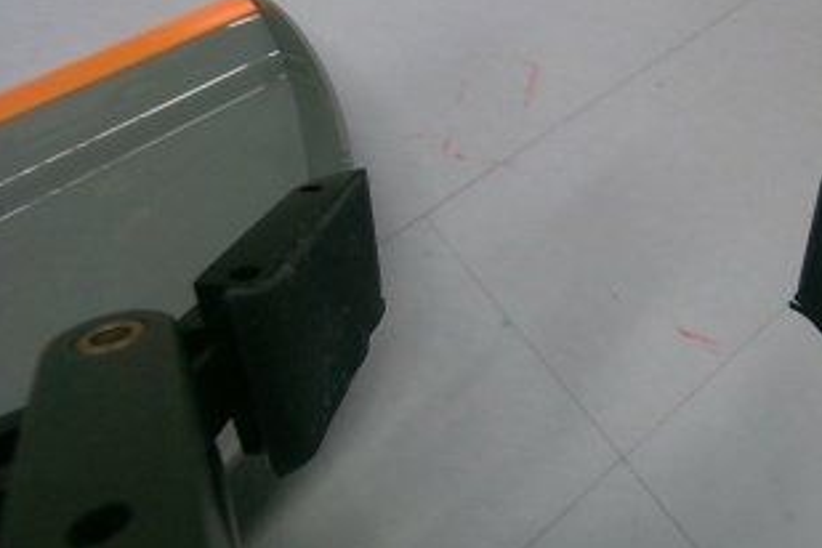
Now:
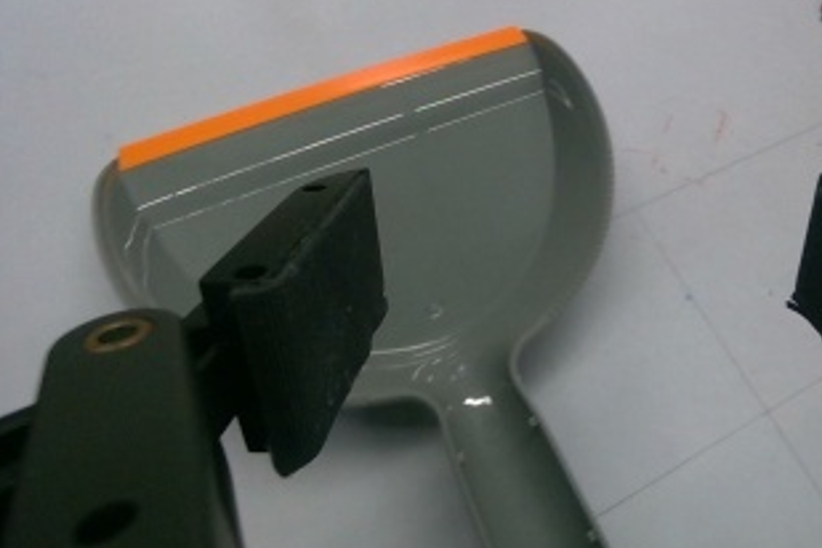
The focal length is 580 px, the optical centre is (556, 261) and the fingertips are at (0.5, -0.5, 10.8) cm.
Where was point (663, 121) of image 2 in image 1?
[456, 88]
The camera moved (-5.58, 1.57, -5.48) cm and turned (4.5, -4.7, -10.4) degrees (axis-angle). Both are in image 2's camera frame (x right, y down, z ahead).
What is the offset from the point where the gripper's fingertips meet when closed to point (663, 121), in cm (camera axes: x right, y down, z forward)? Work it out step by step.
In image 1: (456, 88)
Lens distortion: small
With the camera's turn undone = (456, 88) rotated by (-4.5, 4.7, 10.4) degrees = (533, 127)
Parallax in x = 533 - 663 = -130 px
Pixels from centre = 533 - 556 = -23 px
Depth = (focal length · move right - pixels from centre · move ahead) / parallax = (580 · (-5.58) - (-23) · (-5.48)) / (-130) = (-3236.4 - 126.04) / (-130) = -3362.44 / (-130) = 25.9 cm
Right of the camera = (x - centre x) · depth / focal length = (663 - 556) · 25.9 / 580 = 4.8 cm
Down from the camera = (y - centre y) · depth / focal length = (121 - 261) · 25.9 / 580 = -6.3 cm
From the fingertips = (right, down, depth) - fingertips = (4.8, -6.3, 25.9) - (0.5, -0.5, 10.8) = (4.3, -5.8, 15.1) cm
Would closing now pinch that exact spot? no
